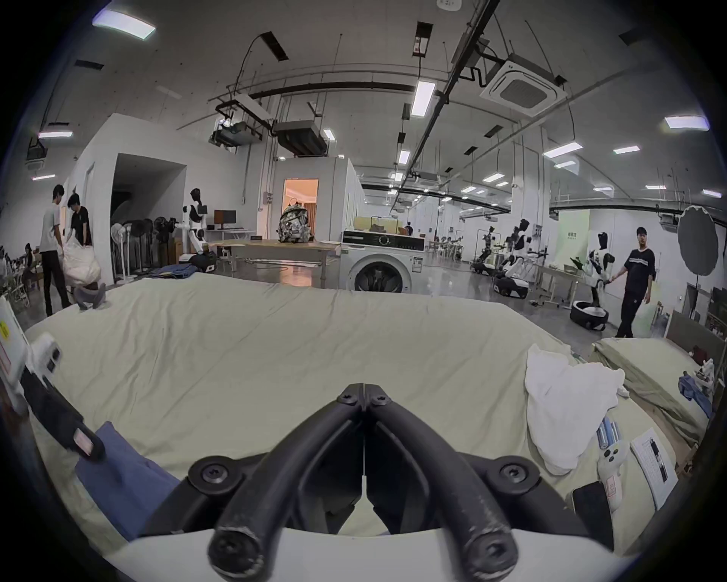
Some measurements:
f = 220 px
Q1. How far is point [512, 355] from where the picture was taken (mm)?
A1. It's about 489 mm away.

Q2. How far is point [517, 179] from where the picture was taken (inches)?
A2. It's 196.5 in away.

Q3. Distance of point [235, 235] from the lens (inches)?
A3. Maybe 201.3 in.

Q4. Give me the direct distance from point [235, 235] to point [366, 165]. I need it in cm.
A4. Roughly 581.1 cm.

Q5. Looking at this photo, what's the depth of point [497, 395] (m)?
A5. It's roughly 0.348 m from the lens.

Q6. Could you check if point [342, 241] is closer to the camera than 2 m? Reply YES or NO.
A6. YES.

